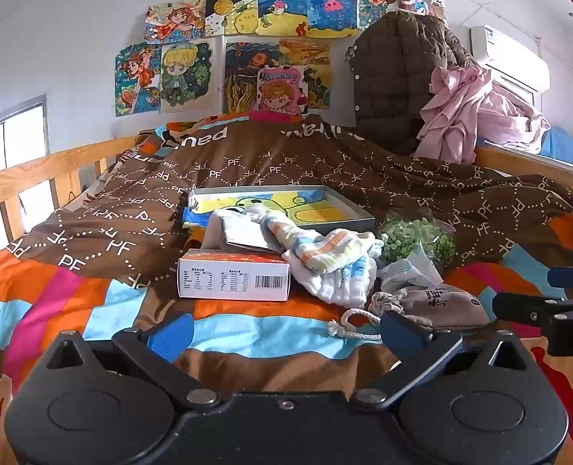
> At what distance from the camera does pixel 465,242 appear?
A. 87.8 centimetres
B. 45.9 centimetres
B
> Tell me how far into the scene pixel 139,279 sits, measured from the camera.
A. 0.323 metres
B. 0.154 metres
A
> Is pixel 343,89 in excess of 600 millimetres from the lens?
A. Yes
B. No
A
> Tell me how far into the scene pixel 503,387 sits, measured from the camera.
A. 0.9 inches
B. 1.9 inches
B
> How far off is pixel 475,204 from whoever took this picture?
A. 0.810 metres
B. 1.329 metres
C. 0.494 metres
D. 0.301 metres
C
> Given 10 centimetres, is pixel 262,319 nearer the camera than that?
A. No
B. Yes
A
